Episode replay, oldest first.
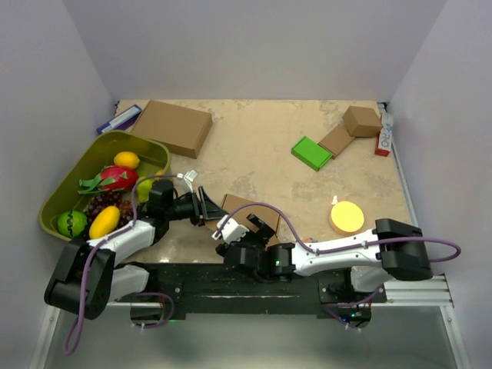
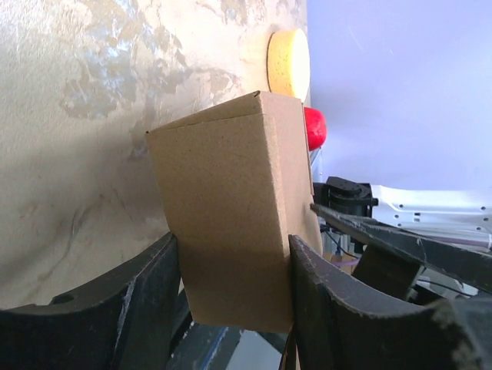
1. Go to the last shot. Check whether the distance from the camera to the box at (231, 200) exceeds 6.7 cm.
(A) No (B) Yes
(B)
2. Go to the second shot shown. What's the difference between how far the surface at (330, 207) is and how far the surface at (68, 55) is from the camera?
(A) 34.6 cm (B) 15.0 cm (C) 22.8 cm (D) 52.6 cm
(A)
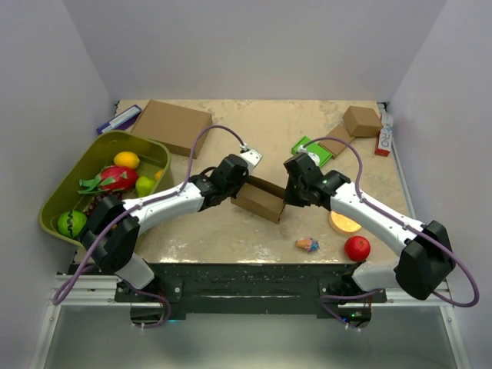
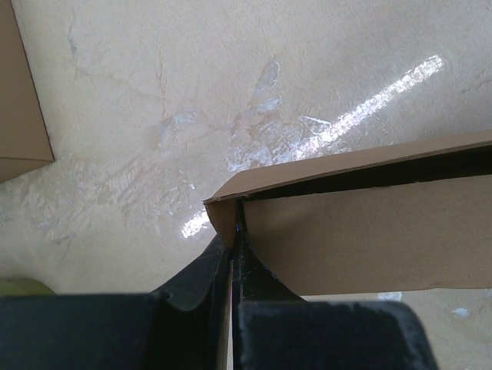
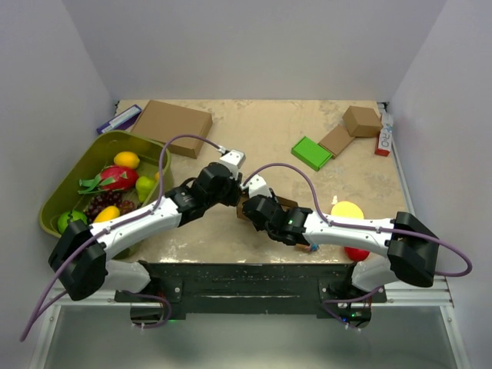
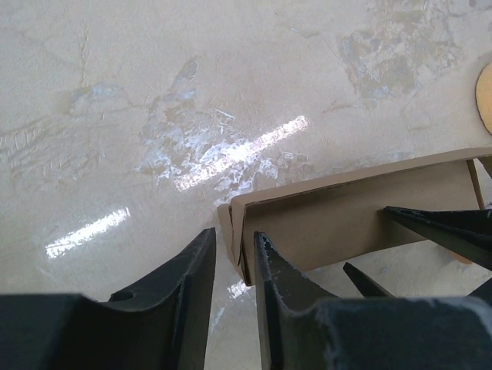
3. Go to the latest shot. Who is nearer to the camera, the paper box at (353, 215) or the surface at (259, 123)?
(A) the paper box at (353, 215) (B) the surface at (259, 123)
(A)
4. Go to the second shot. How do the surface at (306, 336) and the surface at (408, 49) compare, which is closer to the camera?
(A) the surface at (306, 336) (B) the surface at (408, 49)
(A)
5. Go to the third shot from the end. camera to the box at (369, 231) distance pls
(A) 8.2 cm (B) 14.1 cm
(B)
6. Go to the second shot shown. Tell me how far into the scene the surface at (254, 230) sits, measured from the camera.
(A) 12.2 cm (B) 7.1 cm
(A)
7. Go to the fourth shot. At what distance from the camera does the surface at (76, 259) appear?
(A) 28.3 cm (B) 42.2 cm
(A)
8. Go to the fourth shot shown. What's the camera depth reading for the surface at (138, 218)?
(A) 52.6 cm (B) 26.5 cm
(B)
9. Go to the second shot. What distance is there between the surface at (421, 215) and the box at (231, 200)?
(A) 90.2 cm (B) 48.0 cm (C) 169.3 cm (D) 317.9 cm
(B)
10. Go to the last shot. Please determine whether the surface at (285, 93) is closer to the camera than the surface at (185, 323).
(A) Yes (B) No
(B)
